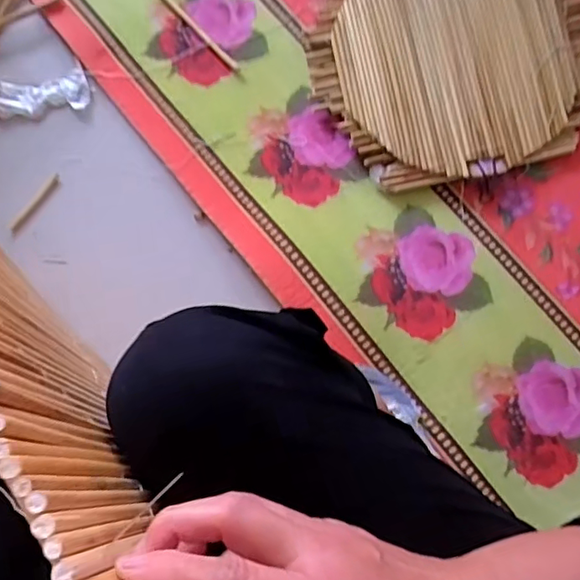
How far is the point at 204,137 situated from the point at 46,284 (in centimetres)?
29.1

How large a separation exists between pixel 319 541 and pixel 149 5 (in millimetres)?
804

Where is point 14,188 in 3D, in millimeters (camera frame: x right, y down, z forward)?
(-377, -139, 756)

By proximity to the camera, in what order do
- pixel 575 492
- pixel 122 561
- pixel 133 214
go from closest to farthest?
pixel 122 561 → pixel 575 492 → pixel 133 214

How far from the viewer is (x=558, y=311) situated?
726 mm

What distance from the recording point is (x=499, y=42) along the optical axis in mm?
781

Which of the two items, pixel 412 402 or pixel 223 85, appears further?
pixel 223 85

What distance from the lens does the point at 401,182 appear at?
75.3 cm

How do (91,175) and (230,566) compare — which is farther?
(91,175)

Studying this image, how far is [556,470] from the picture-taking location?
68.1cm

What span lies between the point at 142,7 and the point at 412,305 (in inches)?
22.28

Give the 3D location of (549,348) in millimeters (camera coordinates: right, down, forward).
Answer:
(322, 73, 709)

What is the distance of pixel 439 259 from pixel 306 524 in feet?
1.812

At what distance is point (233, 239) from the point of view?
28.84 inches

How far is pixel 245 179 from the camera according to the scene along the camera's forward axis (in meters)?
0.754

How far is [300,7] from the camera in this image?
817mm

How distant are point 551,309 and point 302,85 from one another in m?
0.441

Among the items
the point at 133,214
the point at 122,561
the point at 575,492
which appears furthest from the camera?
the point at 133,214

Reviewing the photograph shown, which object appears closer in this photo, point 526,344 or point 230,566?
point 230,566

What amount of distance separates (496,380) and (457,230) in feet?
0.656

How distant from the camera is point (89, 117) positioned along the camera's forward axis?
78.2cm

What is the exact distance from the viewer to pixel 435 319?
28.10 inches

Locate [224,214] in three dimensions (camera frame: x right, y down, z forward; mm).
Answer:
(-88, -99, 741)
